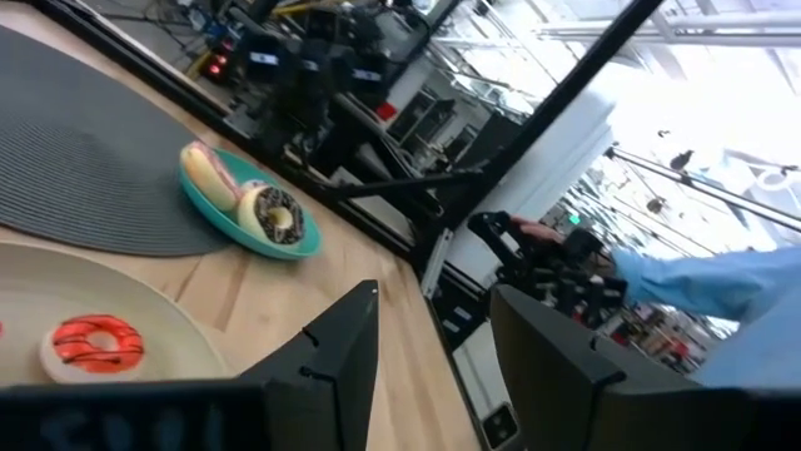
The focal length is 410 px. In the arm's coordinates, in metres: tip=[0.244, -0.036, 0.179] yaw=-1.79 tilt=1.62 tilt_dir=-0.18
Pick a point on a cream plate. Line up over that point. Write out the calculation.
Cream plate: at (59, 287)
Going straight down, the gripper lands: below the image
Error right in the image ≈ -0.137 m
Error up in the image ≈ 0.130 m
Image right, in the arm's axes = (cos(yaw), sin(yaw)) = (cos(-1.79), sin(-1.79)) = (-0.217, -0.976)
Image up, in the arm's axes = (-sin(yaw), cos(yaw)) = (0.976, -0.217)
Move = error right × image right + error up × image up = -0.137 × (-0.217, -0.976) + 0.130 × (0.976, -0.217) = (0.157, 0.106) m
New position = tip + move = (0.244, -0.036) + (0.157, 0.106) = (0.401, 0.070) m
Length of the move = √(0.157² + 0.106²) = 0.189 m
Lined up before the move (within 0.02 m)? 0.189 ≥ 0.02, so no
